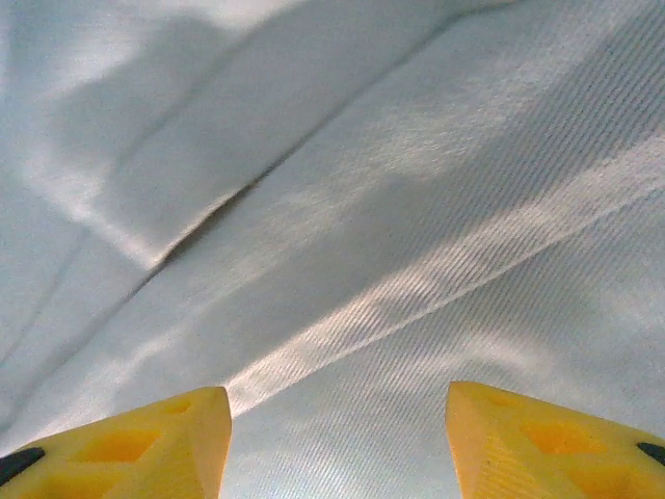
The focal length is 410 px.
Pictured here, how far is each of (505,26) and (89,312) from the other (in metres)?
0.152

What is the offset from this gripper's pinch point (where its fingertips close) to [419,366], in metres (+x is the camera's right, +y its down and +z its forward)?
(0.023, -0.002, 0.022)

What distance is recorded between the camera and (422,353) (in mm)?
113

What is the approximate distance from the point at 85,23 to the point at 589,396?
0.159 metres

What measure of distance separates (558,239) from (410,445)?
79mm

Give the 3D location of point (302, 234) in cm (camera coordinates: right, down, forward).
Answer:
(-0.8, -0.4, 10.8)

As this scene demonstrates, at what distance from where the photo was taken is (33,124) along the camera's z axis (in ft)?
0.381

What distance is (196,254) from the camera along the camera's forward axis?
0.393 feet

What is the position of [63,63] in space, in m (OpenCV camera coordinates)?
(-0.071, -0.049, 0.105)

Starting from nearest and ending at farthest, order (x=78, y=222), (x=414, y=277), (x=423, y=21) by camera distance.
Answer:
(x=423, y=21)
(x=414, y=277)
(x=78, y=222)

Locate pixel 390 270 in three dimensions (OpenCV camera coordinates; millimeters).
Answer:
(15, 5, 105)

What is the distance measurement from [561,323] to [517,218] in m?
0.030

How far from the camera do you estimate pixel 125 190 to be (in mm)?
117

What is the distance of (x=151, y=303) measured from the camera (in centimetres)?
13.3

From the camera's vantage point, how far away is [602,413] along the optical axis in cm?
10.6

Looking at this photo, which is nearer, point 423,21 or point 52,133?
point 423,21

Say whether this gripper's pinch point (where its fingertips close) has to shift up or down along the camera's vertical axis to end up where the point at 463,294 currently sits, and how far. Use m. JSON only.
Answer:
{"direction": "up", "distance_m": 0.024}

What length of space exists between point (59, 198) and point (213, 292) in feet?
0.186

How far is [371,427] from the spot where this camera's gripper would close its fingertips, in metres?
0.044

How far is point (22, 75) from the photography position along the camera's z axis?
0.362 ft

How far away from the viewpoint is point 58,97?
0.361ft

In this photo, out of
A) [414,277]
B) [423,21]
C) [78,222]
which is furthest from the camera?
[78,222]

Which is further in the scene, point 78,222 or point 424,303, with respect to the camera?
point 78,222

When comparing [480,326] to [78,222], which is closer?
[480,326]

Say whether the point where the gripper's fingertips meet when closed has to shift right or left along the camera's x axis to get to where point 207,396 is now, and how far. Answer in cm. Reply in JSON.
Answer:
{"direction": "left", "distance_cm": 2.7}

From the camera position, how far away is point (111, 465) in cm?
6.0

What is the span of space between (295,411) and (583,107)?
0.387ft
